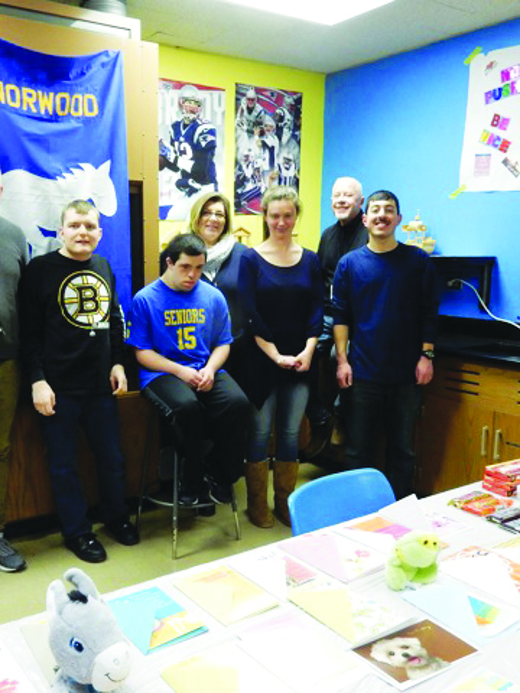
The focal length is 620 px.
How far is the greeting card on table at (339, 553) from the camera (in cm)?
132.6
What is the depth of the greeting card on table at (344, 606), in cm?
113.8
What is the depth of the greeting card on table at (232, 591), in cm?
115.8
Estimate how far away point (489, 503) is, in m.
1.586
